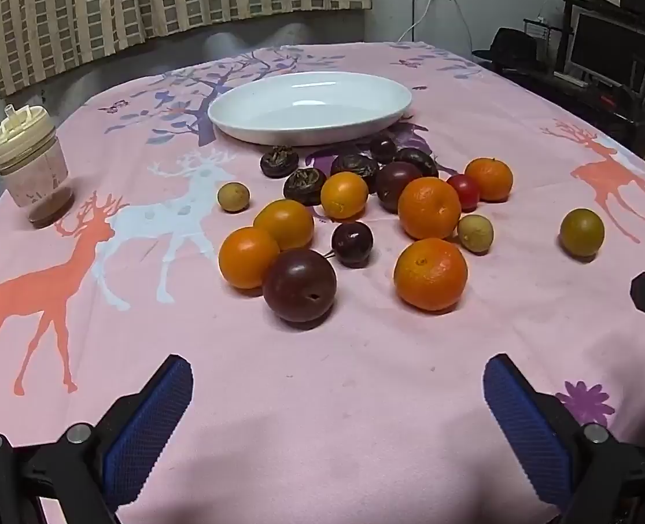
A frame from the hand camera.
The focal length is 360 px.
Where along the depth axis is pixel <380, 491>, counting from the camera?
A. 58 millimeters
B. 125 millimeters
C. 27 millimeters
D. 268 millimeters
B.
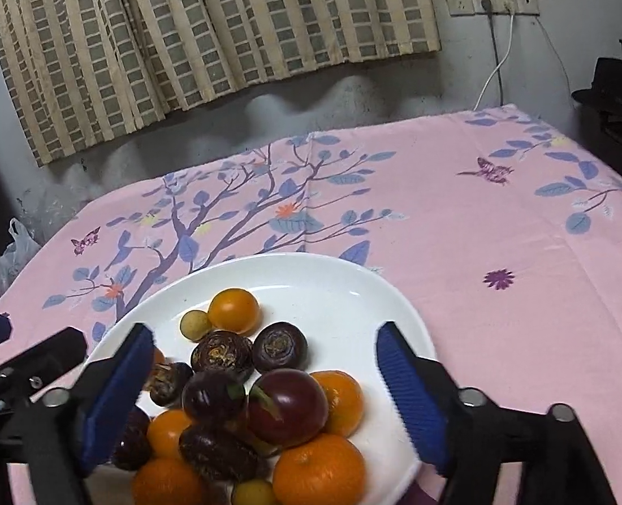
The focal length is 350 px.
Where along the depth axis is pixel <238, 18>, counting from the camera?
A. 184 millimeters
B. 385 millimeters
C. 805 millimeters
C.
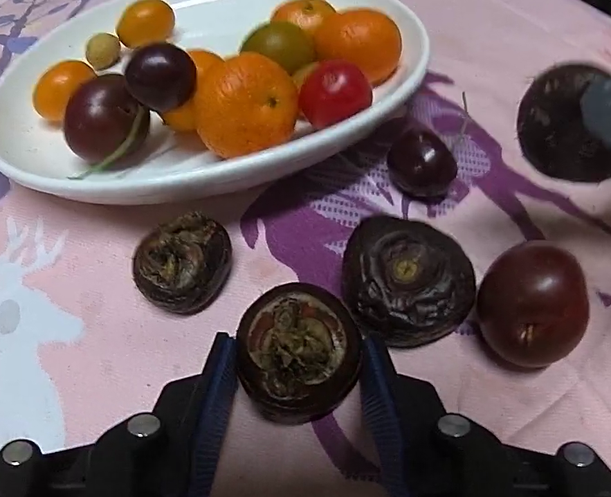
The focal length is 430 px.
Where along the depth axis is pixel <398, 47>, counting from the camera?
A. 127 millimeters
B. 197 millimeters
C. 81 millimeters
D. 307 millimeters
B.
